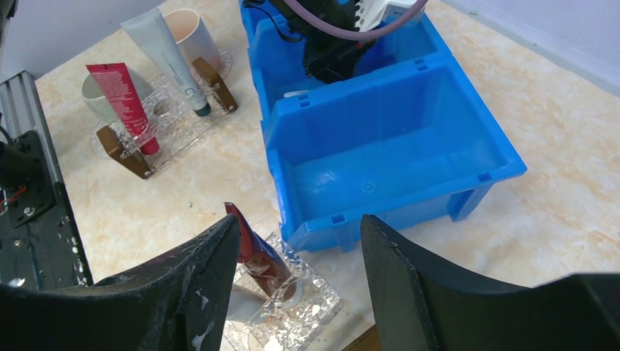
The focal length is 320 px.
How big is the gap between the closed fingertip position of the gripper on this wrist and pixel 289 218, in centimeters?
20.6

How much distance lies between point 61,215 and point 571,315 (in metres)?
0.622

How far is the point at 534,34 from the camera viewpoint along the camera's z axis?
480 mm

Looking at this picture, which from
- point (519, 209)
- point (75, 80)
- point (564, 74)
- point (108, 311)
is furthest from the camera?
point (75, 80)

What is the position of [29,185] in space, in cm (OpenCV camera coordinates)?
(-46.8, 1.3, 52.1)

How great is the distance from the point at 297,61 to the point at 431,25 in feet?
0.647

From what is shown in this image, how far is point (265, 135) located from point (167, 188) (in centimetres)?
19.2

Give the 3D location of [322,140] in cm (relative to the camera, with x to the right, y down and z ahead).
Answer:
(1.6, -4.8, 41.1)

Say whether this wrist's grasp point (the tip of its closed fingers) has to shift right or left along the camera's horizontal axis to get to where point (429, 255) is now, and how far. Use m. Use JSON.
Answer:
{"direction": "right", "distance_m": 0.040}

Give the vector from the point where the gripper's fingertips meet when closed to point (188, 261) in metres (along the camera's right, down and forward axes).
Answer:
(-0.030, 0.003, -0.061)

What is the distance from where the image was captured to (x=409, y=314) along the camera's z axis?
8.3cm

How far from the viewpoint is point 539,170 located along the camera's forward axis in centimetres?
38.2

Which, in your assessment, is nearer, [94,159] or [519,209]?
[519,209]

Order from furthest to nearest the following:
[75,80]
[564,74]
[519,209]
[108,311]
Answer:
[75,80]
[564,74]
[519,209]
[108,311]

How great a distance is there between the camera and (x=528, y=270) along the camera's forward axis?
1.105ft

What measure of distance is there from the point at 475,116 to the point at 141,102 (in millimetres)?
449

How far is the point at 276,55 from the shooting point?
466 mm

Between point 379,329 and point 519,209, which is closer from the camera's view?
point 379,329

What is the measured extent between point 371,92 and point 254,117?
0.725 feet

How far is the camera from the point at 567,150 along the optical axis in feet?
1.269

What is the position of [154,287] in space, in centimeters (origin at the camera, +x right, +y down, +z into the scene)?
(-3.3, 2.3, 6.7)

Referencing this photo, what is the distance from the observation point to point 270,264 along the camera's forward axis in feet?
0.866

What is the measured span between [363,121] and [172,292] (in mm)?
352

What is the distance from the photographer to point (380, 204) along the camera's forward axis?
286mm

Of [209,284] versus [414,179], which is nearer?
[209,284]

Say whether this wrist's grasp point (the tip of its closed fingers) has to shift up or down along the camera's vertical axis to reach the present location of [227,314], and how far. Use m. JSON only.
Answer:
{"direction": "down", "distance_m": 0.098}

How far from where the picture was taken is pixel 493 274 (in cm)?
34.1
